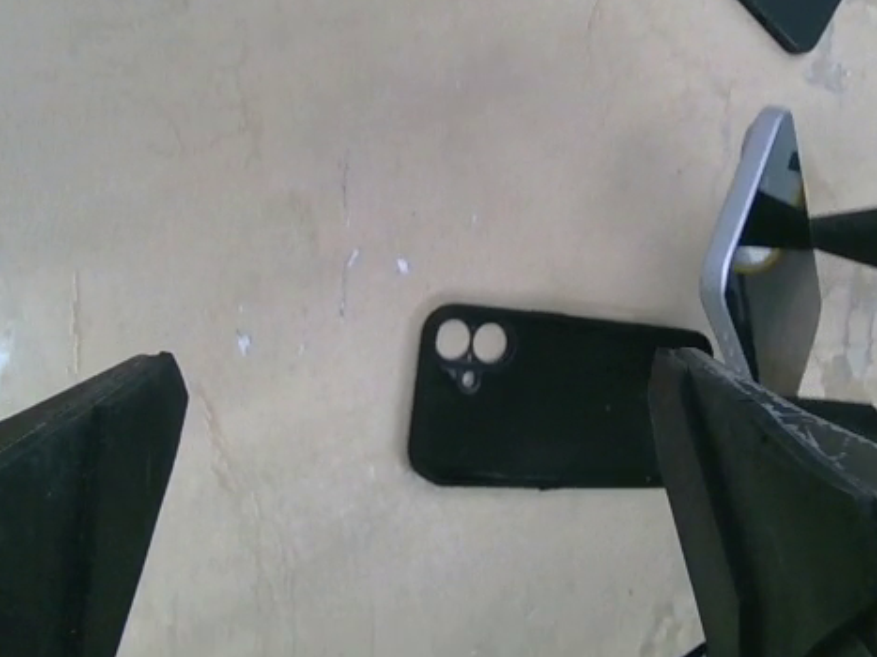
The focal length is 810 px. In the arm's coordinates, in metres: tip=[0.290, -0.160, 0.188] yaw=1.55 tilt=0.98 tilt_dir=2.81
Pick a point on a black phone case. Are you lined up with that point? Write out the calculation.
Black phone case: pixel (551, 428)
Going straight down, the gripper lands at: (246, 328)
Gap right in the picture: about 0.135 m
Gap up in the picture: about -0.046 m
Picture right, in the arm's axes = (cos(yaw), sin(yaw)) = (cos(1.55), sin(1.55)) = (0.021, 1.000)
Picture up, in the arm's axes = (-sin(yaw), cos(yaw)) = (-1.000, 0.021)
Move = gap right * picture right + gap up * picture up = 0.135 * (0.021, 1.000) + (-0.046) * (-1.000, 0.021) = (0.049, 0.134) m
Goal = tip + move = (0.290, -0.160) + (0.049, 0.134) = (0.339, -0.026) m
Distance to move = sqrt(0.049^2 + 0.134^2) = 0.143 m
Lined up (within 0.02 m)? 0.143 >= 0.02, so no
